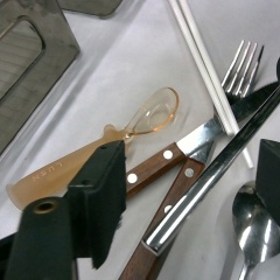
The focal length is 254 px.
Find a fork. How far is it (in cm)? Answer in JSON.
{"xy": [242, 67], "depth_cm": 21.1}
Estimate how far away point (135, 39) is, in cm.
23.8
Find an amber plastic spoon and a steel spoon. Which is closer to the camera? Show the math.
Amber plastic spoon: at (152, 114), depth: about 19.5 cm
Steel spoon: at (257, 228), depth: about 13.9 cm
Compare the depths: 13.9 < 19.5
Closer: steel spoon
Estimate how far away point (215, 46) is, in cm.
22.5
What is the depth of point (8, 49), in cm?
16.6
